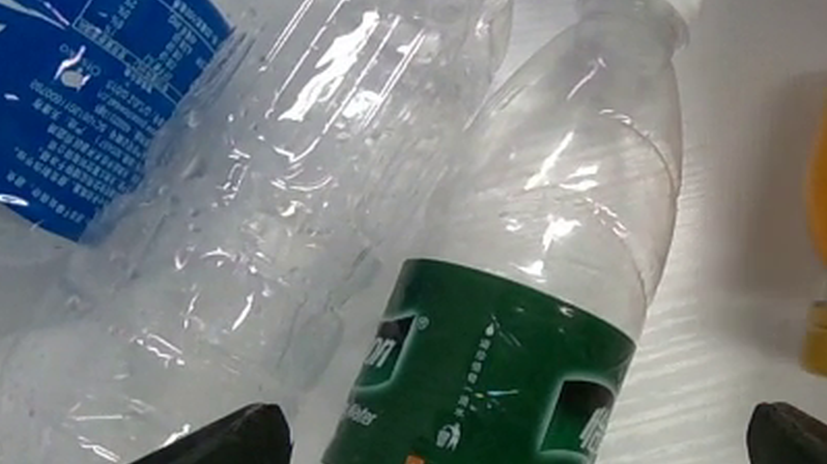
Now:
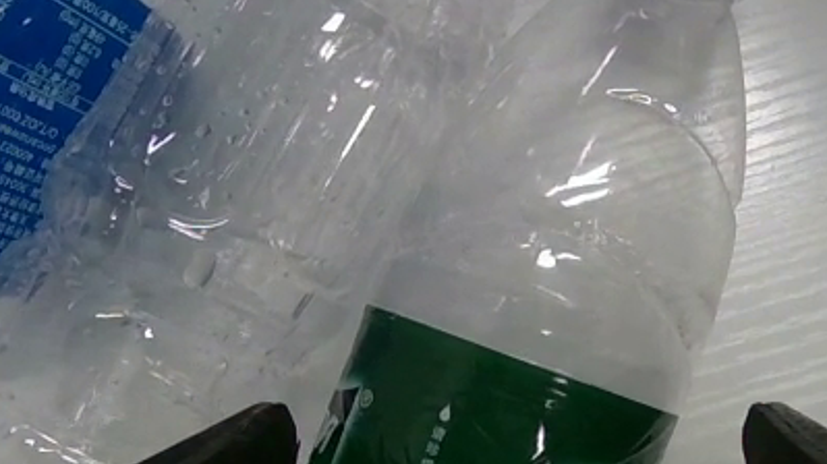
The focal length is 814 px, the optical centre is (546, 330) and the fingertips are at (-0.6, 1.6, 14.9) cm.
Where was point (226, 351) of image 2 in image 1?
[306, 287]
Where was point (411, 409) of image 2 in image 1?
[460, 327]
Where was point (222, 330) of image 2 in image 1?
[305, 271]
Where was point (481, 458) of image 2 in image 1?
[515, 362]
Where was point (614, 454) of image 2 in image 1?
[602, 365]
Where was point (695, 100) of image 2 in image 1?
[651, 121]
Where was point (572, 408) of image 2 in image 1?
[576, 328]
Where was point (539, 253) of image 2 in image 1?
[551, 219]
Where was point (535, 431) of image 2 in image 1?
[552, 343]
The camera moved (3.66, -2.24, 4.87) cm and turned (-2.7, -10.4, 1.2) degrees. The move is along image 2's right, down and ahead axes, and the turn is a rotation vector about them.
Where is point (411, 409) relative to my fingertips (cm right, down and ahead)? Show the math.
Same point in image 1: (460, 327)
Lens distortion: small
Without the rotation = (460, 327) rotated by (2.7, 10.4, -1.2) degrees = (608, 289)
Disparity in x = 608 - 411 = 197 px
Pixels from centre = 608 - 546 = 62 px
Depth = (focal length · move right - pixels from centre · move ahead) / disparity = (814 · 3.66 - 62 · 4.87) / 197 = (2979.24 - 301.94) / 197 = 2677.3 / 197 = 13.6 cm
Right of the camera = (x - centre x) · depth / focal length = (411 - 546) · 13.6 / 814 = -2.3 cm
Down from the camera = (y - centre y) · depth / focal length = (409 - 330) · 13.6 / 814 = 1.3 cm
From the fingertips = (right, down, depth) - fingertips = (-2.3, 1.3, 13.6) - (-0.6, 1.6, 14.9) = (-1.7, -0.3, -1.3) cm
Between the fingers? maybe
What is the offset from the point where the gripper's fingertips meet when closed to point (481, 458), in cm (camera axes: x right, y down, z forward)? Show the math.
Same point in image 1: (515, 362)
Lens distortion: small
Without the rotation = (515, 362) rotated by (2.7, 10.4, -1.2) degrees = (664, 323)
Disparity in x = 664 - 481 = 183 px
Pixels from centre = 664 - 546 = 118 px
Depth = (focal length · move right - pixels from centre · move ahead) / disparity = (814 · 3.66 - 118 · 4.87) / 183 = (2979.24 - 574.66) / 183 = 2404.58 / 183 = 13.1 cm
Right of the camera = (x - centre x) · depth / focal length = (481 - 546) · 13.1 / 814 = -1.0 cm
Down from the camera = (y - centre y) · depth / focal length = (458 - 330) · 13.1 / 814 = 2.1 cm
From the fingertips = (right, down, depth) - fingertips = (-1.0, 2.1, 13.1) - (-0.6, 1.6, 14.9) = (-0.4, 0.5, -1.8) cm
Between the fingers? maybe
